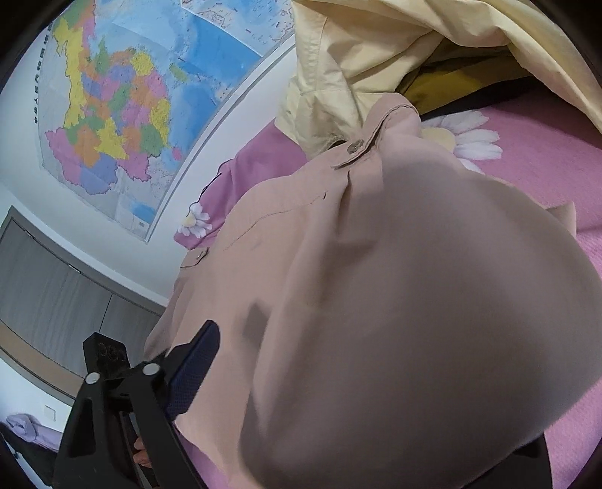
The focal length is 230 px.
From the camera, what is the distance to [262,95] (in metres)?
0.315

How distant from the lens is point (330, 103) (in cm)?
15.1

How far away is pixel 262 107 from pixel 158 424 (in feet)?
1.385

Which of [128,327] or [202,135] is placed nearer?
[202,135]

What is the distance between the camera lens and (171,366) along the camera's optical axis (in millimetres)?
69

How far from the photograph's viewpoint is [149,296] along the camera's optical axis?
1.193 meters

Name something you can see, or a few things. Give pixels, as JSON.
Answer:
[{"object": "coloured wall map", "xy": [120, 113]}, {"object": "crumpled pale yellow garment", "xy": [357, 48]}]

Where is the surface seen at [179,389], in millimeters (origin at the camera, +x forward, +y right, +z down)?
(63, -41, 45)

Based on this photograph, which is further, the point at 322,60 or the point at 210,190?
the point at 210,190

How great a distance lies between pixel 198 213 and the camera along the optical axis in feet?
1.786

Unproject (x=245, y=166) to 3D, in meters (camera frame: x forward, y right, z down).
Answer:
(0.436, -0.110, -0.183)

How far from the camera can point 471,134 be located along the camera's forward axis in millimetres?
117

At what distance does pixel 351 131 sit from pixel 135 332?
4.821 ft

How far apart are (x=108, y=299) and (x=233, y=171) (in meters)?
1.214

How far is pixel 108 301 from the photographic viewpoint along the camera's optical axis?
3.303 ft

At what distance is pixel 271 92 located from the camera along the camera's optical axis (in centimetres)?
30.8

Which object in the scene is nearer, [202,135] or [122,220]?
[202,135]

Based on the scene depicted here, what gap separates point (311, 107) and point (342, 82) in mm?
36
